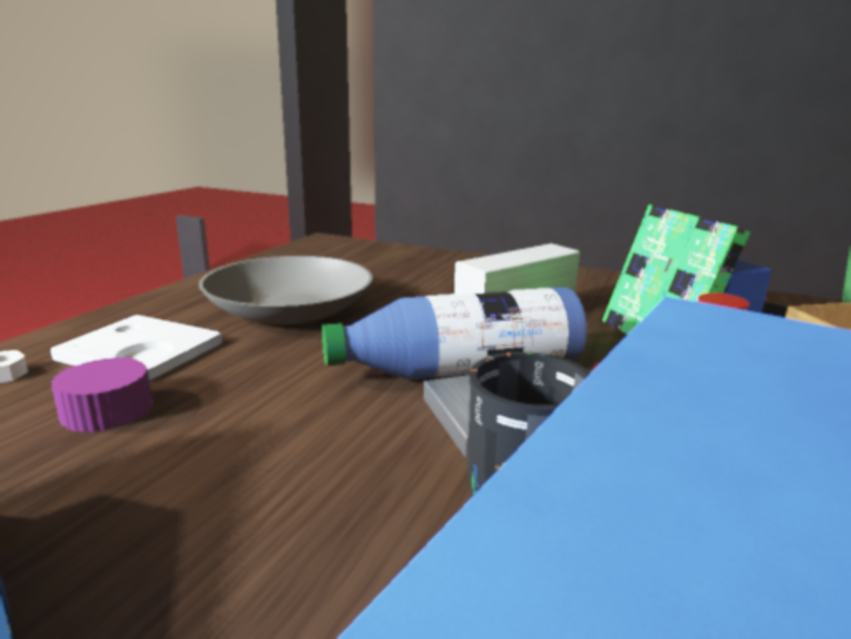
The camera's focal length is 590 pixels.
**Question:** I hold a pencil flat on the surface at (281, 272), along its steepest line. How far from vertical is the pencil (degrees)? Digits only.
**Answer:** 44

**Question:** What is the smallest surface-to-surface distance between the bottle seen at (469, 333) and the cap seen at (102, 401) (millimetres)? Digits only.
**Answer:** 118

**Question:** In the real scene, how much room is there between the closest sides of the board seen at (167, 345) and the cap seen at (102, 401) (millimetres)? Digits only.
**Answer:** 13

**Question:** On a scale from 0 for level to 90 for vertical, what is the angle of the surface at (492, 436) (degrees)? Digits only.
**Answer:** 89

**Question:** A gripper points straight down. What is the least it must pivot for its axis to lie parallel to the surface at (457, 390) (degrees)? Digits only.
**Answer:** 90

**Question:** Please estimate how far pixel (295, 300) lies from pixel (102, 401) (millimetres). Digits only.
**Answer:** 252

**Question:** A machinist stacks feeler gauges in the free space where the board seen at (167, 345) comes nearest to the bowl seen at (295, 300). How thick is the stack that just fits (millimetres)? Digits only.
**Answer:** 23

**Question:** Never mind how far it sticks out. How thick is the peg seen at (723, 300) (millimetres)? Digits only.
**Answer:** 30

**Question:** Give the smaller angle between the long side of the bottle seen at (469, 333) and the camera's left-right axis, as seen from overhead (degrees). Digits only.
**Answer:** 15

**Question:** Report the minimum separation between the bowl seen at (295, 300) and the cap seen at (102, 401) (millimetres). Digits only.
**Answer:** 105

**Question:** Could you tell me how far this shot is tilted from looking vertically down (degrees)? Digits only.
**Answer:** 69

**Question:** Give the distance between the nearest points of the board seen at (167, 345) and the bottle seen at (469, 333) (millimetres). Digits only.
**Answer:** 113

